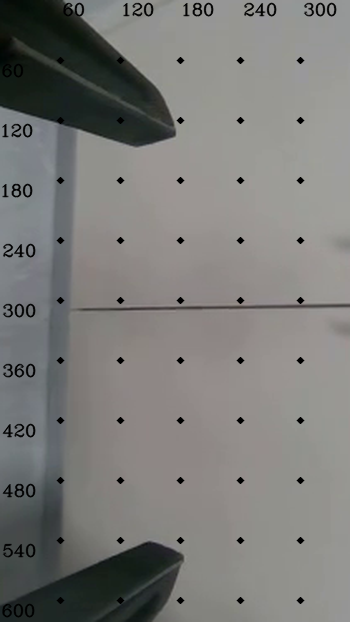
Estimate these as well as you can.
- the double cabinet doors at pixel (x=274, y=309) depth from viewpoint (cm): 58.7
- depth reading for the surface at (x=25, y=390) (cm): 89.0
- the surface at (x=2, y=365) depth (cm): 85.6
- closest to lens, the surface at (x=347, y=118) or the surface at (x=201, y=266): surface at (x=347, y=118)
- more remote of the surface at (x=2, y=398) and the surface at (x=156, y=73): surface at (x=2, y=398)
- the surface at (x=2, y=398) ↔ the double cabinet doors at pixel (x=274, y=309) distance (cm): 48.8
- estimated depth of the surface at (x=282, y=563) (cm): 56.6
